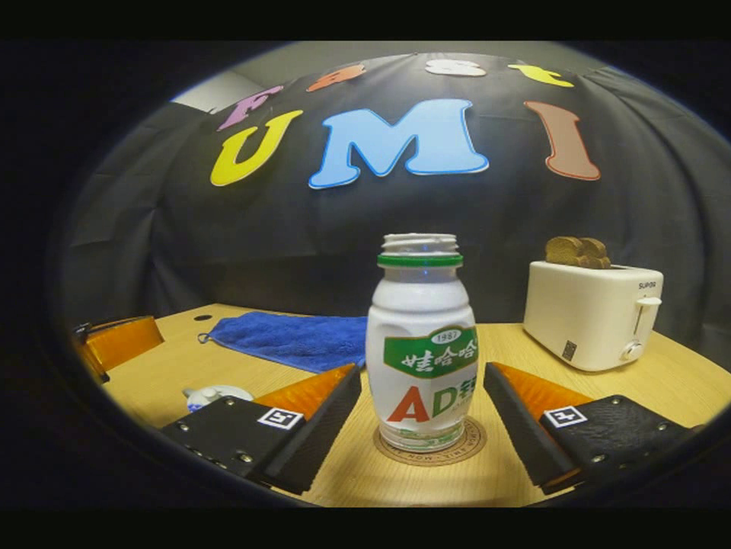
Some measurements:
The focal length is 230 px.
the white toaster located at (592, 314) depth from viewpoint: 14.4 centimetres.
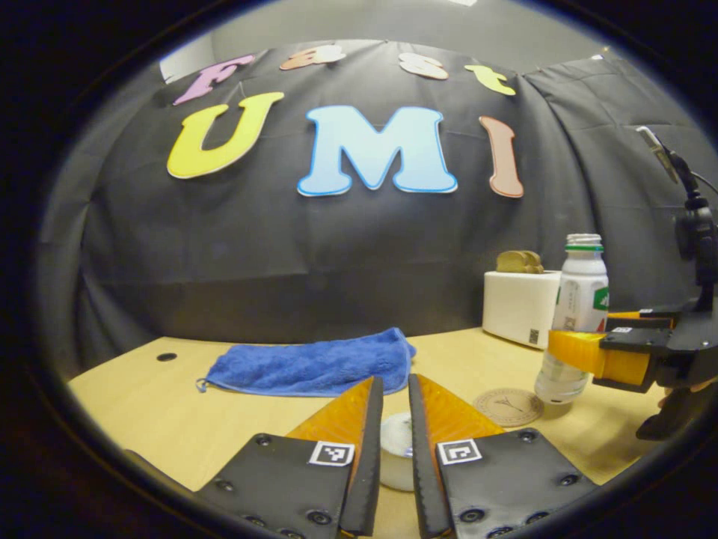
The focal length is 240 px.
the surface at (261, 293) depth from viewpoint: 59.8 centimetres.
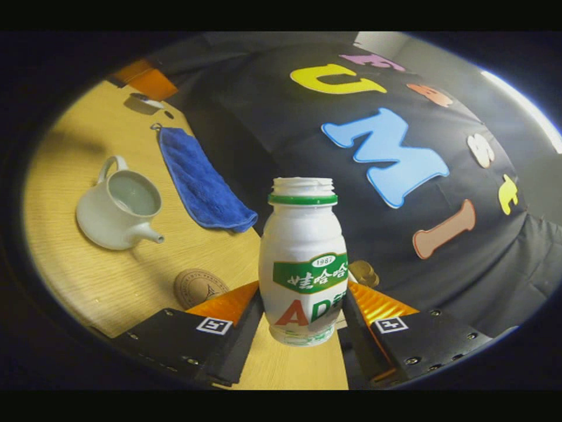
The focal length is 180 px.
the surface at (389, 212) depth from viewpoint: 46.0 centimetres.
